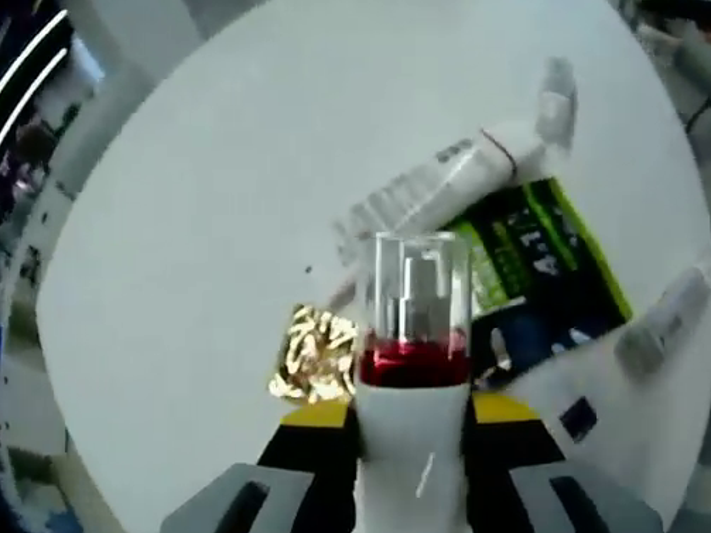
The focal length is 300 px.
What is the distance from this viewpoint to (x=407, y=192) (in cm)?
18.1

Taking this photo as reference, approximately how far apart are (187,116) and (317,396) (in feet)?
1.614

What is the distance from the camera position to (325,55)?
0.353 metres

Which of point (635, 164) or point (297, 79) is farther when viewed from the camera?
point (297, 79)

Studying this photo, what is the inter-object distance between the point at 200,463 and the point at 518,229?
29.0cm

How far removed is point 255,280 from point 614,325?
25.1 centimetres

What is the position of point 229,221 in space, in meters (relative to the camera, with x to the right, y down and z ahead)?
(-0.116, -0.041, 0.257)

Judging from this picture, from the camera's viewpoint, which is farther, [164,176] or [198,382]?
[164,176]

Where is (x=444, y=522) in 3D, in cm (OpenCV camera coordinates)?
(2.8, 9.5, 7.7)

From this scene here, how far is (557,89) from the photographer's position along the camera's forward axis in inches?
7.14

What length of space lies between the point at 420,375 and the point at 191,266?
0.790 ft

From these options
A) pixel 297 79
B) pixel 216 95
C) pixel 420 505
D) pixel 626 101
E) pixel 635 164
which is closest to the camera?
pixel 420 505

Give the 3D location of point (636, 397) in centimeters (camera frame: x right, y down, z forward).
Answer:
(16.8, 8.3, 10.8)

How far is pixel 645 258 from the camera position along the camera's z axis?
0.138m

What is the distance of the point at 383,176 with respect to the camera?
0.226 meters

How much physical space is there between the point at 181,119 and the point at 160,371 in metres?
0.419

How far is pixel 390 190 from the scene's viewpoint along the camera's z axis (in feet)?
0.614

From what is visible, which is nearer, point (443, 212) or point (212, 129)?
point (443, 212)

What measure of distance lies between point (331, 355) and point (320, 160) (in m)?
0.166

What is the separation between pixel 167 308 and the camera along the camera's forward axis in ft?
0.790

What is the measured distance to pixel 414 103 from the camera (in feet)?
0.833

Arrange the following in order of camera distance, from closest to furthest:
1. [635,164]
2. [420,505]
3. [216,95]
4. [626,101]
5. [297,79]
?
[420,505], [635,164], [626,101], [297,79], [216,95]

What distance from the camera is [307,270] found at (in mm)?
210
